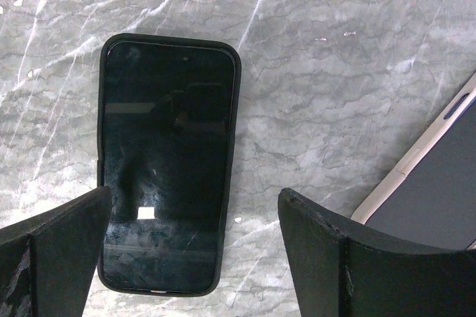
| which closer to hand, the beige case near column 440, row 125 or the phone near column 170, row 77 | The phone. |
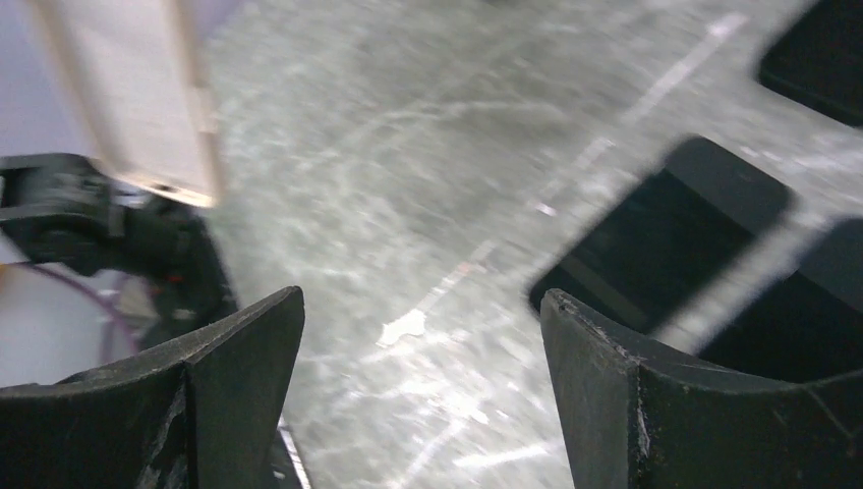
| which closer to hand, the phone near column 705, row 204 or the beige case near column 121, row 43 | The beige case. |
